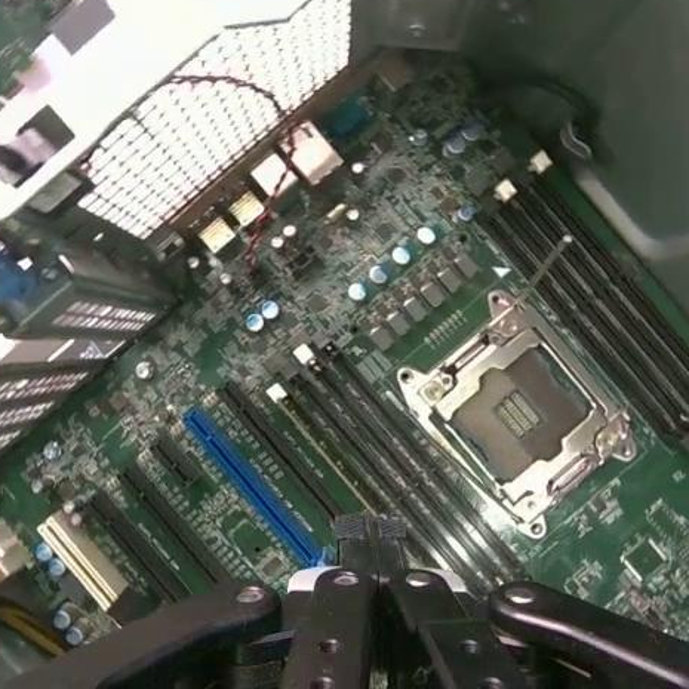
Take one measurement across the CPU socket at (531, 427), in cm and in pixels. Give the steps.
Actual size ~ 8.4 cm
Edge pixels: (461, 347), (578, 482)
Apparent size = sqrt((578 - 461)**2 + (482 - 347)**2) = 179 px
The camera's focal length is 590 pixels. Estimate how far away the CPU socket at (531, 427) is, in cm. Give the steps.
Distance from the camera = focal length * actual size / apparent size = 590 * 8.4 / 179 = 27.7 cm
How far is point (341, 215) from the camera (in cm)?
27.5
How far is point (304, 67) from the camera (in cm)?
21.2
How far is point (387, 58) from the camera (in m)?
0.252
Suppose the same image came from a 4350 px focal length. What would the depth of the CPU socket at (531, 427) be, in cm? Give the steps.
Distance from the camera = focal length * actual size / apparent size = 4350 * 8.4 / 179 = 204.1 cm
